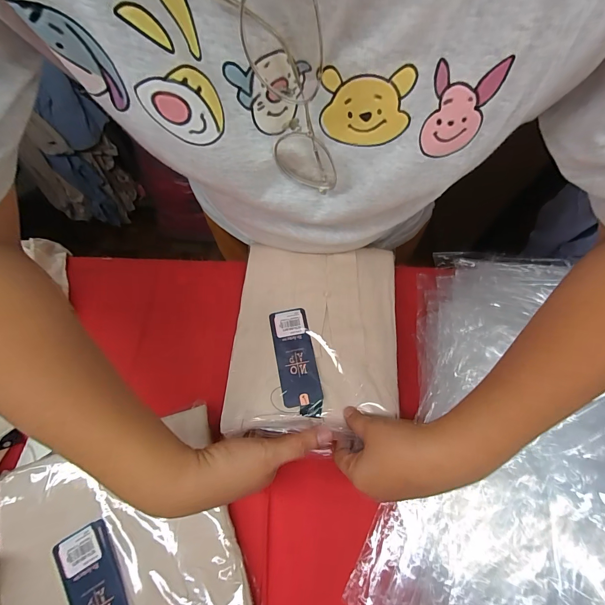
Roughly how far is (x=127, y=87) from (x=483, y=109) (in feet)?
0.653

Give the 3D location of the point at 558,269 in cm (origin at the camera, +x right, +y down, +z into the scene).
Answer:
(35.1, -4.4, 41.7)

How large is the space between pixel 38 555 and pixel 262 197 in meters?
0.399

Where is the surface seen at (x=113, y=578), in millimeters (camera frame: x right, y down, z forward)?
(-181, 267, 308)

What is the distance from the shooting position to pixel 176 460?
0.243 m

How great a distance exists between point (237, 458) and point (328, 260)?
0.926 feet

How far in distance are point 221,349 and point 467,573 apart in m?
0.377

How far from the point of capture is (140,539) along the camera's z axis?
32.1 centimetres

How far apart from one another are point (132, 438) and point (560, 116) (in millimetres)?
380

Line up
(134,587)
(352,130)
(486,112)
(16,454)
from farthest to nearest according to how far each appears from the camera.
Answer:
(16,454)
(134,587)
(352,130)
(486,112)

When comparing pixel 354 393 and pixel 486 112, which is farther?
pixel 354 393

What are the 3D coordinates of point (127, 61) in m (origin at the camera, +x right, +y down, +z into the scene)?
(-0.085, -0.117, 0.179)

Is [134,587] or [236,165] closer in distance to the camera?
[236,165]

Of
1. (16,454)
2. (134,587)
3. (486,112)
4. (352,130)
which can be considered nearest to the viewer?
(486,112)

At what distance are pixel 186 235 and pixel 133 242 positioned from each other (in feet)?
0.970

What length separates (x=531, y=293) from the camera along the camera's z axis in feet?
1.324

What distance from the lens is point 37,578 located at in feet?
1.020

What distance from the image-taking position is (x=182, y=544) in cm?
32.0

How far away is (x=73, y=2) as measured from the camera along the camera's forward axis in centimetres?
16.0

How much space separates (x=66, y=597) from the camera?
30.5 centimetres

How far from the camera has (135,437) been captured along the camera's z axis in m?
0.236

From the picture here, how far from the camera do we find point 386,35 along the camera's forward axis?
0.584 feet

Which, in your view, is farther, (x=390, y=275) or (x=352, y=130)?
(x=390, y=275)
